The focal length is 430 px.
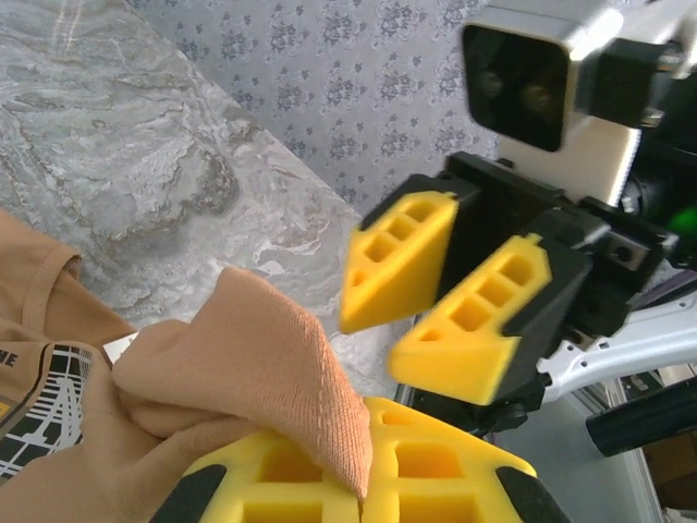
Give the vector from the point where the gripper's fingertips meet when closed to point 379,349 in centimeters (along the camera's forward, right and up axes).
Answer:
(42.9, 3.0, -7.1)

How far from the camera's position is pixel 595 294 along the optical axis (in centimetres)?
16.2

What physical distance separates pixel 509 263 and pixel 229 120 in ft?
1.785

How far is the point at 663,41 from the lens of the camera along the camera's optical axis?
0.397 feet

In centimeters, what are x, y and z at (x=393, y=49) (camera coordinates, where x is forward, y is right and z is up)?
(60.6, 5.7, 30.3)

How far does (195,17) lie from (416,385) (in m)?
0.720

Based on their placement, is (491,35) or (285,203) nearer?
(491,35)

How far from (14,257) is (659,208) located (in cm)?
40.5

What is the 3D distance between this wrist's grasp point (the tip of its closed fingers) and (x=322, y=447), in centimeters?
2.4

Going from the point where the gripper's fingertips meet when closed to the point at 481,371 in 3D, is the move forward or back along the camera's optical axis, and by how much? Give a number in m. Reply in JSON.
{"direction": "forward", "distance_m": 0.039}

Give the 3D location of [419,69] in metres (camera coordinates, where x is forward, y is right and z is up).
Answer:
(0.610, 0.095, 0.277)

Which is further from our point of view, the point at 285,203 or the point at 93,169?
the point at 285,203

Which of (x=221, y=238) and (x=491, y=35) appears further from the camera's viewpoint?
(x=221, y=238)

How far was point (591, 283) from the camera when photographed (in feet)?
0.535

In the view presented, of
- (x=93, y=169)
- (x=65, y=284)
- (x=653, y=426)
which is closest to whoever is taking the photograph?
(x=65, y=284)

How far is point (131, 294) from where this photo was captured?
357 millimetres

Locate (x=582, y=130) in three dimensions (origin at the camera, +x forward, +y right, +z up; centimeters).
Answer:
(14.2, 7.6, 4.4)

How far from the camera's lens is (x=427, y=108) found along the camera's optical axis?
634 millimetres

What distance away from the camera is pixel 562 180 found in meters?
0.172

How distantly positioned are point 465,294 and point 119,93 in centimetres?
50.6

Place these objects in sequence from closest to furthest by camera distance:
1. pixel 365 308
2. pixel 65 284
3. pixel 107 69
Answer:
pixel 365 308, pixel 65 284, pixel 107 69

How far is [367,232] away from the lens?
16.6 cm

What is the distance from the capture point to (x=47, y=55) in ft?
1.475

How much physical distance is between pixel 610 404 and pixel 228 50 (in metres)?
0.999

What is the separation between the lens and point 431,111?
63.4cm

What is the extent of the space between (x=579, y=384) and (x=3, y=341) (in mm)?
461

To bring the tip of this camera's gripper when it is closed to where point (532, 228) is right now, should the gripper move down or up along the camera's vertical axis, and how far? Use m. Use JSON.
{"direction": "up", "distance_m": 0.047}
